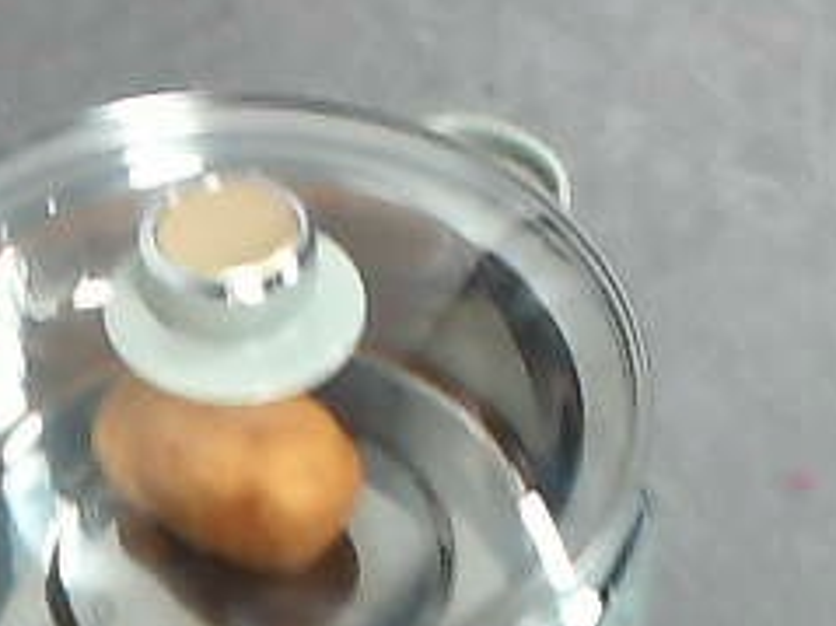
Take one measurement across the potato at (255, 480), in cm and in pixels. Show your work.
True size: about 8.6 cm
Opposite edges: (106, 466), (360, 491)
Apparent size = sqrt((360 - 106)^2 + (491 - 466)^2) = 255 px
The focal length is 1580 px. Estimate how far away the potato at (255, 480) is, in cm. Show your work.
Distance = focal length * true size / apparent size = 1580 * 8.6 / 255 = 53.3 cm
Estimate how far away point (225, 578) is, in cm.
54.0
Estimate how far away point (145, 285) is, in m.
0.416
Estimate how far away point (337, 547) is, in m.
0.558
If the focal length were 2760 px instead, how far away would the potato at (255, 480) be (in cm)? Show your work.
Distance = focal length * true size / apparent size = 2760 * 8.6 / 255 = 93.1 cm
